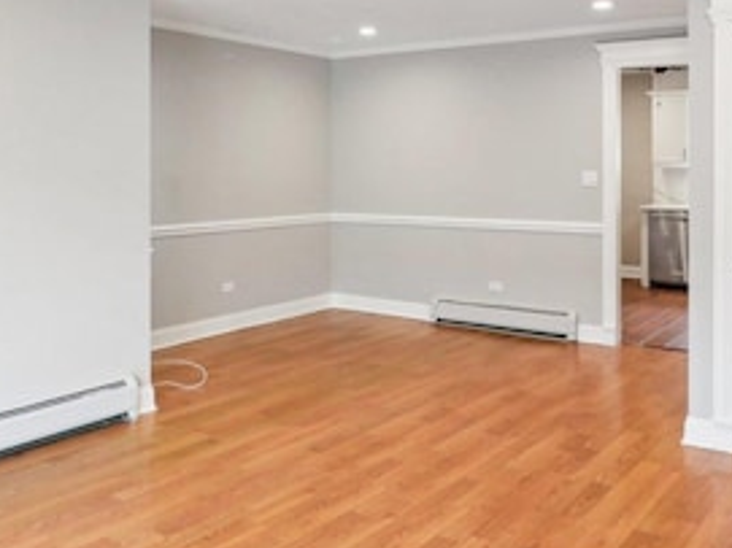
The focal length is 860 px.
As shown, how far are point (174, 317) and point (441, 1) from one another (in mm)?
3072

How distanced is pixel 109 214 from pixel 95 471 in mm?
1351

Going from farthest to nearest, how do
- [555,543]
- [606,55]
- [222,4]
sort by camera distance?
[606,55] > [222,4] > [555,543]

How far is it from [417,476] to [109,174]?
7.25ft

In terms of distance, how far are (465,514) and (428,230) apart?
171 inches

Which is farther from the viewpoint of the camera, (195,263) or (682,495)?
(195,263)

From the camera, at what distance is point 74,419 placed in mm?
4359

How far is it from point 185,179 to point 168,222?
38 cm

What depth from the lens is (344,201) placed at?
8080mm

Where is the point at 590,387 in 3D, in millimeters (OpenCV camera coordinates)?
(1391, 694, 5522)

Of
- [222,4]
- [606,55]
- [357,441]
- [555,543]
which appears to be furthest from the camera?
[606,55]

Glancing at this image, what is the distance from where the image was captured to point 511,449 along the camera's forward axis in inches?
170

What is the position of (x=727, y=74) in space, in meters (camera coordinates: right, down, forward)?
(1.71, -0.96, 4.09)

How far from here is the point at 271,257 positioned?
7471mm

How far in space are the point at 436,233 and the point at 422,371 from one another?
204 cm

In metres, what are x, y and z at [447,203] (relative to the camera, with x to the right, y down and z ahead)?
(0.70, -0.63, 7.52)

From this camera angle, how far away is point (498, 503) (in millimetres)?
3635

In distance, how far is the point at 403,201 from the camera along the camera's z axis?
305 inches

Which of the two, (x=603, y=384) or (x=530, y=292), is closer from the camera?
(x=603, y=384)

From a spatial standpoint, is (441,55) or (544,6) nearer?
(544,6)

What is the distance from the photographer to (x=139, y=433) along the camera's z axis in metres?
4.48

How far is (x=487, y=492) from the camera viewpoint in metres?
3.75

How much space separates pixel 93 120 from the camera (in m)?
4.34
